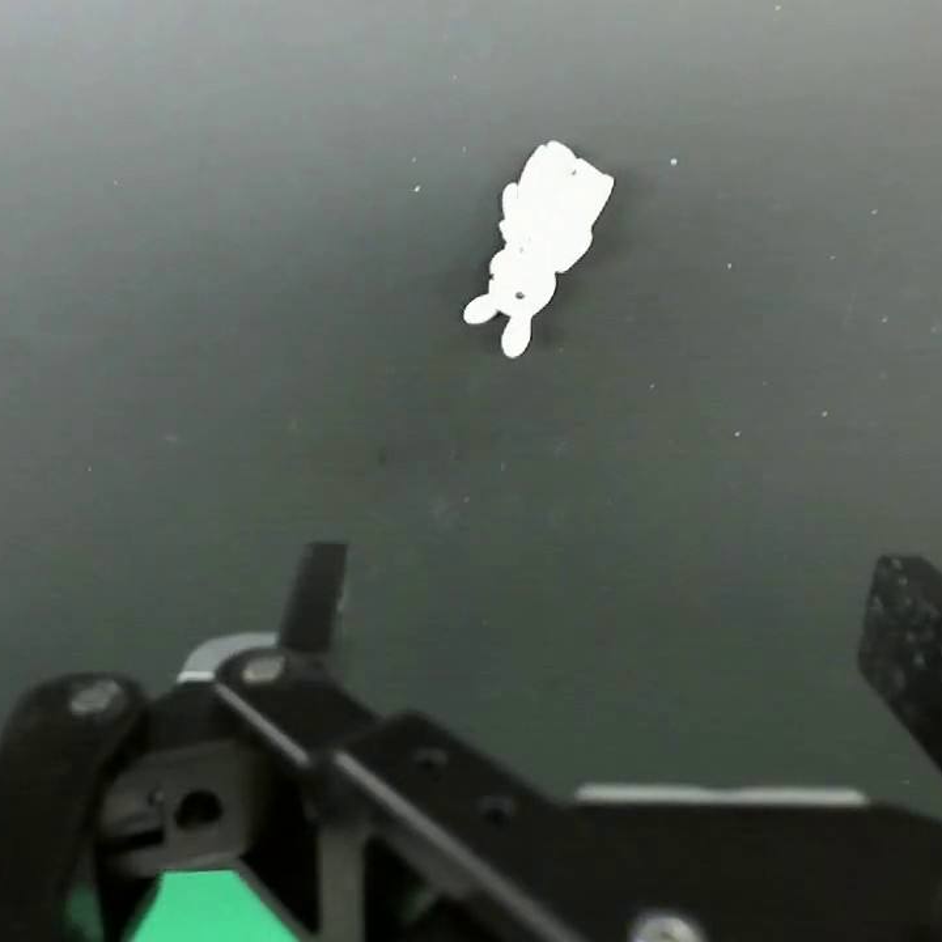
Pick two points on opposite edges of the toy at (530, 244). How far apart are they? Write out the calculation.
Real size ≈ 9.3 cm
Endpoints: (481, 323), (583, 160)
Size in the image = √((583 − 481)² + (323 − 160)²) = 192 px
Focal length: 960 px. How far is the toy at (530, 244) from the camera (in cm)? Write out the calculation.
Depth = focal length × real size ÷ size in the image = 960 × 9.3 ÷ 192 = 46.5 cm
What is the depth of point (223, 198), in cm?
46.5
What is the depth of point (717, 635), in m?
0.591
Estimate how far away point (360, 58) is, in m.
0.433
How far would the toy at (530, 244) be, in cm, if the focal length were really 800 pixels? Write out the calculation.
Depth = focal length × real size ÷ size in the image = 800 × 9.3 ÷ 192 = 38.8 cm
